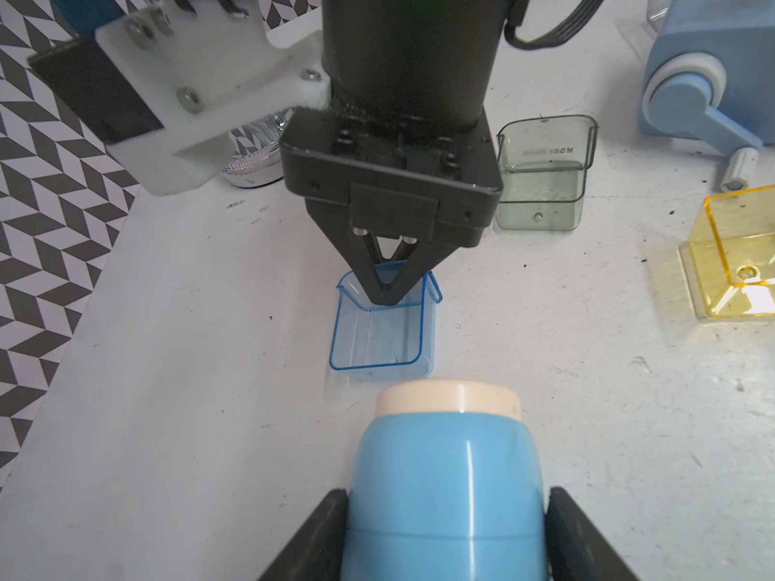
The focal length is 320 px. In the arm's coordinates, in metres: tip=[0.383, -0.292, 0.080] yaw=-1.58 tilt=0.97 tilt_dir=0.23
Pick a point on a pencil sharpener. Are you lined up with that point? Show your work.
Pencil sharpener: at (751, 58)
Spot straight below the gripper: (428, 494)
Error right in the picture ≈ 0.146 m
Error up in the picture ≈ 0.164 m
Picture right, in the arm's axes = (cos(yaw), sin(yaw)) = (cos(-1.58), sin(-1.58)) = (-0.009, -1.000)
Picture up, in the arm's axes = (-sin(yaw), cos(yaw)) = (1.000, -0.009)
Move = error right * picture right + error up * picture up = 0.146 * (-0.009, -1.000) + 0.164 * (1.000, -0.009) = (0.163, -0.147) m
New position = tip + move = (0.383, -0.292) + (0.163, -0.147) = (0.546, -0.439) m
Length of the move = sqrt(0.163^2 + (-0.147)^2) = 0.219 m
Lined up (within 0.02 m)? 0.219 >= 0.02, so no
